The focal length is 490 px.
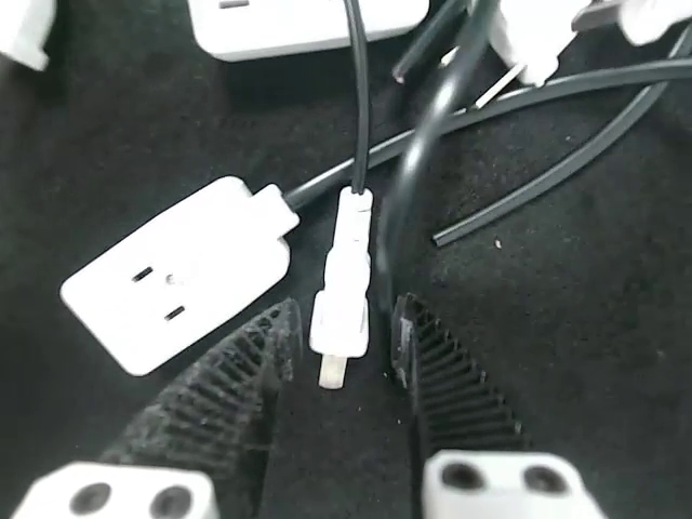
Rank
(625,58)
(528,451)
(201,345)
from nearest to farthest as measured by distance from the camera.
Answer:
(528,451) → (625,58) → (201,345)

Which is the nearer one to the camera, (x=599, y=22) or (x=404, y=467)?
(x=599, y=22)

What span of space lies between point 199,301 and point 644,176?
0.12 metres

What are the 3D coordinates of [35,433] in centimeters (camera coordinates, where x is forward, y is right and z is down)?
(14.6, -9.1, 5.4)

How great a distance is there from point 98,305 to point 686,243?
0.487 ft

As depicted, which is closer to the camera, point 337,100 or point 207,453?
point 207,453

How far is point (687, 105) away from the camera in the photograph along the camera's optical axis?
0.393ft

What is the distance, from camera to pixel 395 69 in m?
0.11

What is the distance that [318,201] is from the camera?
4.99 inches

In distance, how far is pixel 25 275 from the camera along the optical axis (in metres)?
0.13

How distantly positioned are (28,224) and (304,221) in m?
0.07

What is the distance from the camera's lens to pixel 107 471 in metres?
0.07

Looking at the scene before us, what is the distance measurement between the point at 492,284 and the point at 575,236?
2.5cm

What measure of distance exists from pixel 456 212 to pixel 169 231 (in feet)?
0.23

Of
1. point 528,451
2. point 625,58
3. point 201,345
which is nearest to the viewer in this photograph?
point 528,451

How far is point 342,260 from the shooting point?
0.11 meters

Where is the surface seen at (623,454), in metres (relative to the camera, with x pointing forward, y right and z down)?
(0.148, 0.085, 0.061)

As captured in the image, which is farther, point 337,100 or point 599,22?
point 337,100

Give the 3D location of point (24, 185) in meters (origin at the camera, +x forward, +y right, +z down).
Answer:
(0.126, -0.081, -0.017)

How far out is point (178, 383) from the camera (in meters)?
0.10

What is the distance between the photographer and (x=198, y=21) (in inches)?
3.88

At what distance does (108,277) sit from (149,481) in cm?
5.5

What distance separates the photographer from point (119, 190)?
0.13m
